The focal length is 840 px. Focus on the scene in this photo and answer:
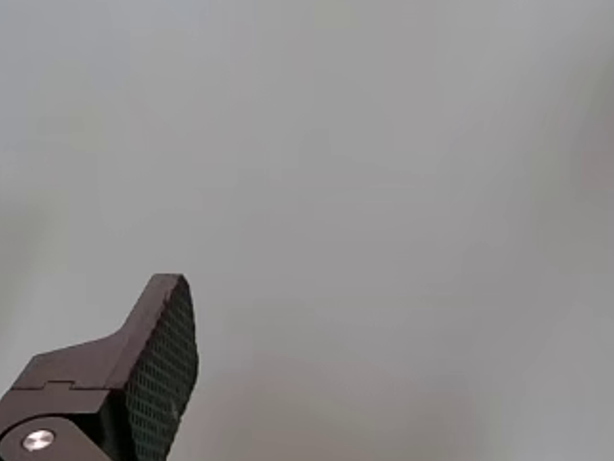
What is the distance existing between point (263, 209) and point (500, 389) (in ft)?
0.56

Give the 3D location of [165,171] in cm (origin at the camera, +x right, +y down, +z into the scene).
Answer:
(-8.0, -3.4, 49.6)

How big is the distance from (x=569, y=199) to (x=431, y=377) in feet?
0.47

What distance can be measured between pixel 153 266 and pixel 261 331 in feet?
0.23

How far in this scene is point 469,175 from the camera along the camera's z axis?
19.90 inches

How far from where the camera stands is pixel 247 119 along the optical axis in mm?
508

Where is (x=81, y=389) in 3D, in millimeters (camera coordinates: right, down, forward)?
(-32, 23, 122)

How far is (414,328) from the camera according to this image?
0.48 m

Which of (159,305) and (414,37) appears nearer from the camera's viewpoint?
(159,305)

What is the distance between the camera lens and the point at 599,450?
1.499 feet

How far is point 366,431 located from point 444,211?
0.14 metres

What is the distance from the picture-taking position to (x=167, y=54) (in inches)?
20.36

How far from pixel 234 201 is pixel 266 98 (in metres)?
0.07

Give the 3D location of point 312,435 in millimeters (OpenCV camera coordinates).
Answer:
(4, 112, 455)

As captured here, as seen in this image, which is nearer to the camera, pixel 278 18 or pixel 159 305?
pixel 159 305

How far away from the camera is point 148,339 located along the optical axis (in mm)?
135

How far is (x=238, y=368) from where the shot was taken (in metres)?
0.46

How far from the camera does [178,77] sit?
1.684 feet

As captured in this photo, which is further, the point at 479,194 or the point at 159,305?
the point at 479,194

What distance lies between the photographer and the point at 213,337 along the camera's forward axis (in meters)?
0.47

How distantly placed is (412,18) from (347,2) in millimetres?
43
